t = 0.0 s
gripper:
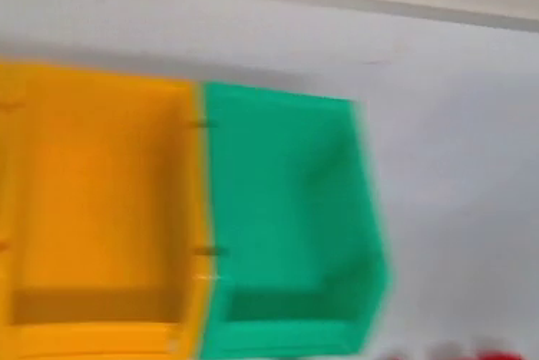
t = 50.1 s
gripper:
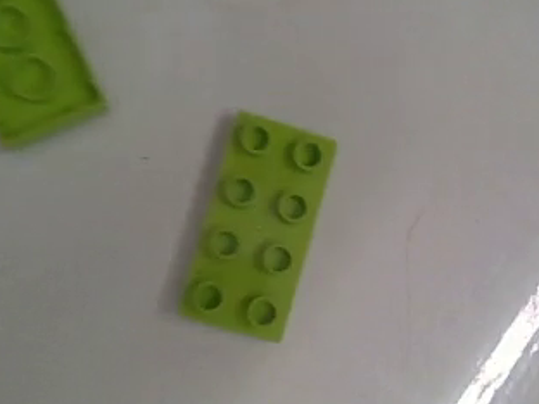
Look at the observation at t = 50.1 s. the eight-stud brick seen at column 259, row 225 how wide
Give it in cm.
3.2 cm

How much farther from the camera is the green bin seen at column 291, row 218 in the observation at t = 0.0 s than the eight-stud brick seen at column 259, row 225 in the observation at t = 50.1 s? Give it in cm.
25.3 cm

